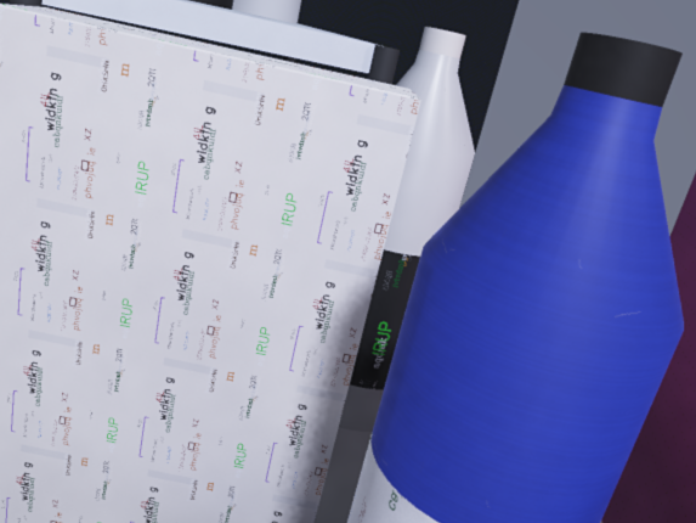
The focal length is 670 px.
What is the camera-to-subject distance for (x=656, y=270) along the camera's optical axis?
0.202 meters

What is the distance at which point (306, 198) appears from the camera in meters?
0.300

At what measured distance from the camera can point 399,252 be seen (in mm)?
496

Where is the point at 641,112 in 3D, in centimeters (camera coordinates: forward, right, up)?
(20.1, 8.6, 4.4)

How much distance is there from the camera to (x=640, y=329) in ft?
0.643

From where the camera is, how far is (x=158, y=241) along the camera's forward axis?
1.005 feet

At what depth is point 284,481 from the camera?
0.348 metres

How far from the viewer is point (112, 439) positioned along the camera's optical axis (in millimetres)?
341

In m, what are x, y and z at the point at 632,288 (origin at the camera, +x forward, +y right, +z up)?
(0.196, 0.082, -0.008)

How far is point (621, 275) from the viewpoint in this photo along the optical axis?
7.71 inches
